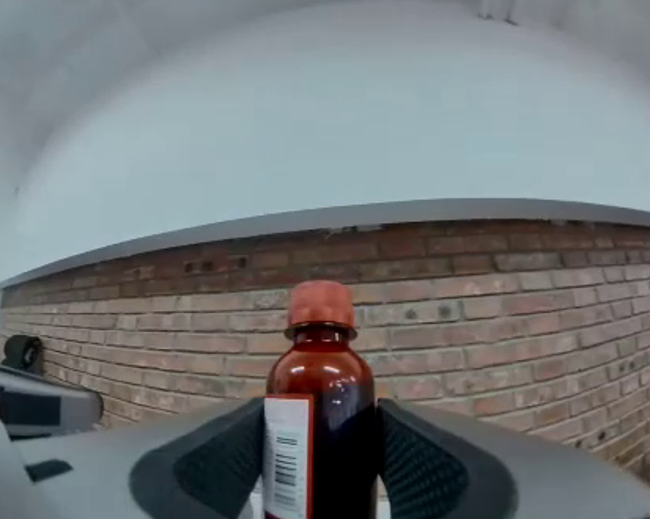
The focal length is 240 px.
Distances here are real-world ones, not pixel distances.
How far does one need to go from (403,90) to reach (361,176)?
1.302 ft

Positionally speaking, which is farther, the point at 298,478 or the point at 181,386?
the point at 181,386

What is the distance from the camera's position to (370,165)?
55.7 cm

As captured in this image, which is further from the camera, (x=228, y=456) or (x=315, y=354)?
(x=315, y=354)

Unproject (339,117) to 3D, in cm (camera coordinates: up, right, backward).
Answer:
(41.2, 4.1, -64.3)

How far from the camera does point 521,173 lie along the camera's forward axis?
496mm

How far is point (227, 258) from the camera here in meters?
0.679

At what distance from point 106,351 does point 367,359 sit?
0.901 metres

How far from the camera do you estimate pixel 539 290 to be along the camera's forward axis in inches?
20.18

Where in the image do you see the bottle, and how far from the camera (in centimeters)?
(320,419), 8.7 centimeters

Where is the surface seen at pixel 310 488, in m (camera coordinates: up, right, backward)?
(-0.098, -0.006, -0.076)

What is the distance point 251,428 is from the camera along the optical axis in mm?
83

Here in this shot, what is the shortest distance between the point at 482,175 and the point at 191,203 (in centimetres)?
75.1

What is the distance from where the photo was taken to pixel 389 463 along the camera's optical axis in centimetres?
8.2

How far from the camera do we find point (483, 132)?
22.01 inches

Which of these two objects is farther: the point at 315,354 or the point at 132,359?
the point at 132,359

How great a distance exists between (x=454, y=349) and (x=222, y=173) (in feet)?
2.479

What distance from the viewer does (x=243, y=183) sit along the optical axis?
59.8 cm
